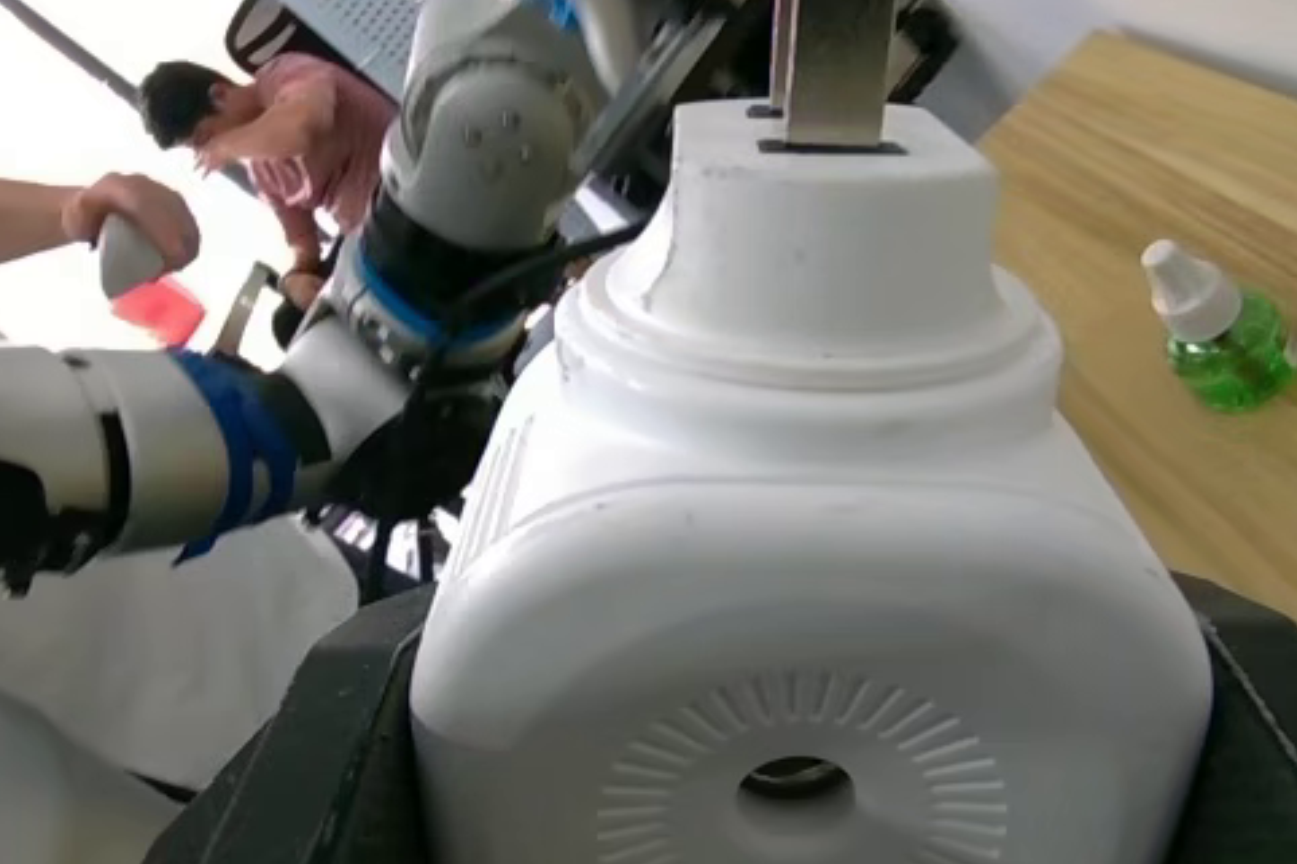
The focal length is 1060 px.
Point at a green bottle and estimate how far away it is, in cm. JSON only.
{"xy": [1231, 343], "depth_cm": 40.5}
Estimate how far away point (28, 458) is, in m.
0.292
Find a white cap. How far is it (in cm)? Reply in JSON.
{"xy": [1196, 297], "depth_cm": 39.8}
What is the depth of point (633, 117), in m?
0.199
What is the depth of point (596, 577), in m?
0.065
